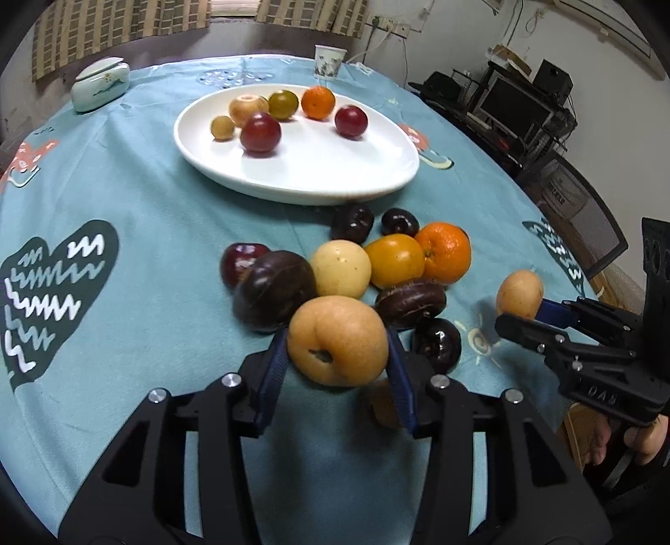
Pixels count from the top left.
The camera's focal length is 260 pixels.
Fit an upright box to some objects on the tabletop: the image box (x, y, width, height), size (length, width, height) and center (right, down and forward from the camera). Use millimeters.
1. pale yellow round fruit: [287, 296, 102, 91]; [41, 32, 44]; [-2, 35, 114] mm

